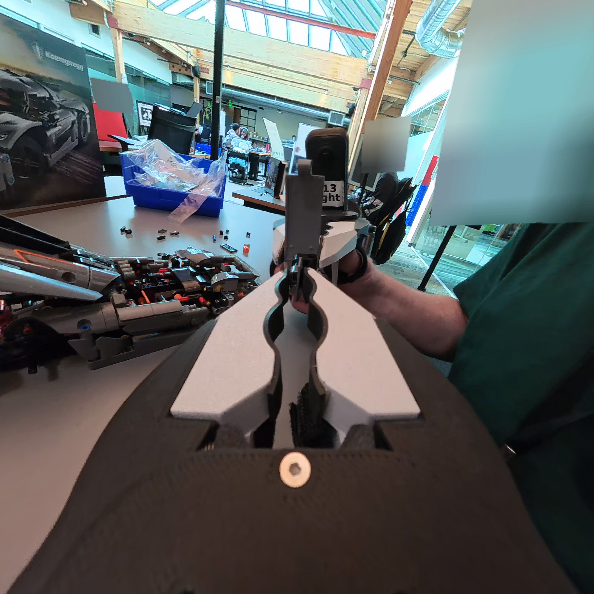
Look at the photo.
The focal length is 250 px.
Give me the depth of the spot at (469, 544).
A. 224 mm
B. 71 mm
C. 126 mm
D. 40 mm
D
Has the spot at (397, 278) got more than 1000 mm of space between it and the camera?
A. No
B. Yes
B
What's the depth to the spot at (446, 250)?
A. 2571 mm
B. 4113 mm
B
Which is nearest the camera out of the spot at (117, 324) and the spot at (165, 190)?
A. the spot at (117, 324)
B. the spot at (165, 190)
A
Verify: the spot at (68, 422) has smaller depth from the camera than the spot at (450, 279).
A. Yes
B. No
A
